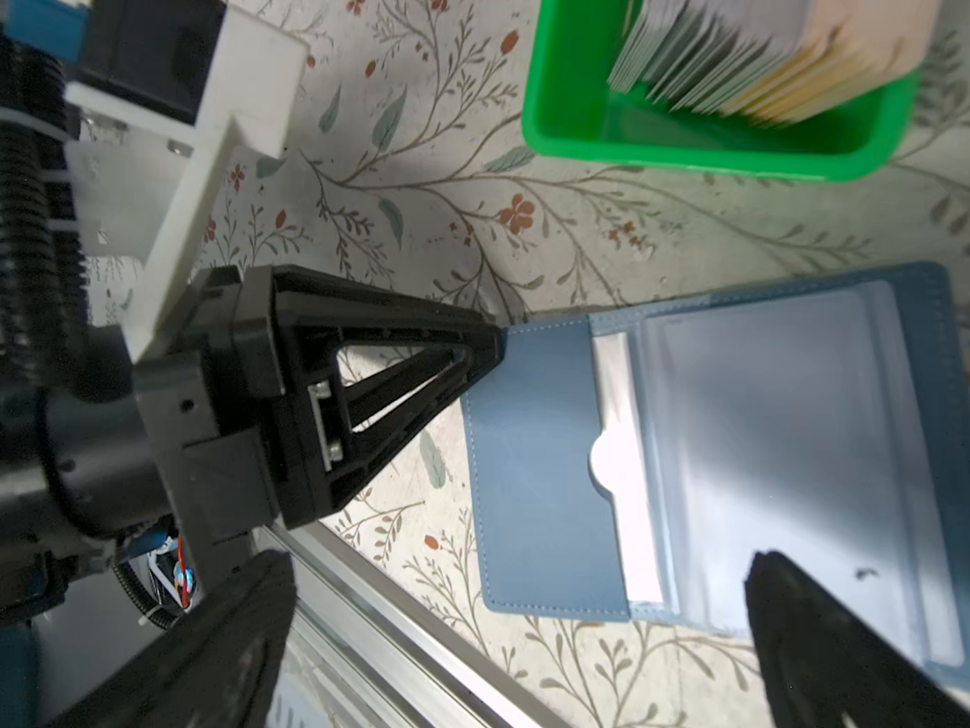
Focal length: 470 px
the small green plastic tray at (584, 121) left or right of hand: right
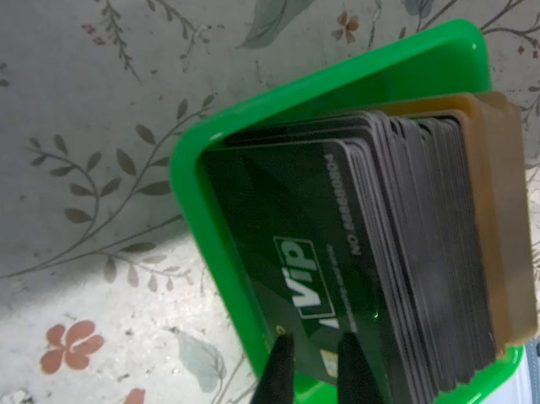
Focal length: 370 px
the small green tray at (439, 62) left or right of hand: right
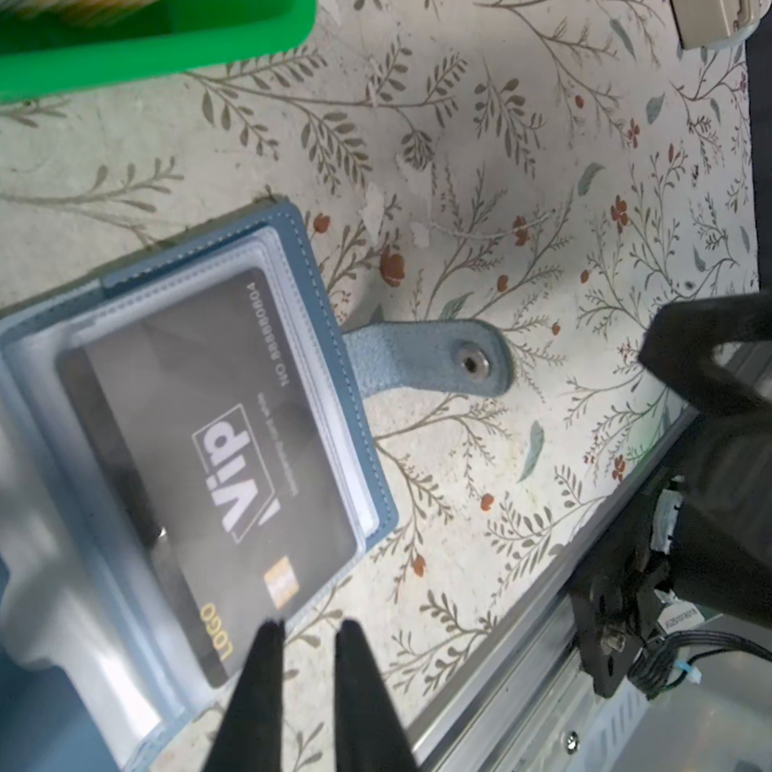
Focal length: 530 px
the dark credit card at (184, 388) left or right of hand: left
